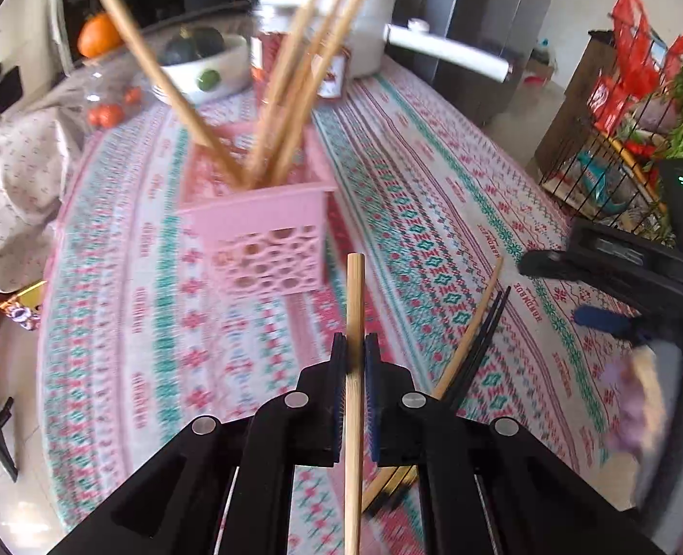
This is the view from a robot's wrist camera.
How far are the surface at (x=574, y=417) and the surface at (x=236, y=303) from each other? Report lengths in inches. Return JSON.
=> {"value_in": 10.9}
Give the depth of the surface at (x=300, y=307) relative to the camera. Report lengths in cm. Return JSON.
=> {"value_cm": 20.7}
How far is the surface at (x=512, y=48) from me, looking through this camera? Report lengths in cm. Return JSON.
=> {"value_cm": 64.2}
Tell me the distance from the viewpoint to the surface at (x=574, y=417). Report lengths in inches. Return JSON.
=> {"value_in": 6.4}
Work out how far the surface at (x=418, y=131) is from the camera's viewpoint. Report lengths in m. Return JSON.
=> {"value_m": 0.346}
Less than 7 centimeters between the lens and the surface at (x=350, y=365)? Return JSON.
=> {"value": false}
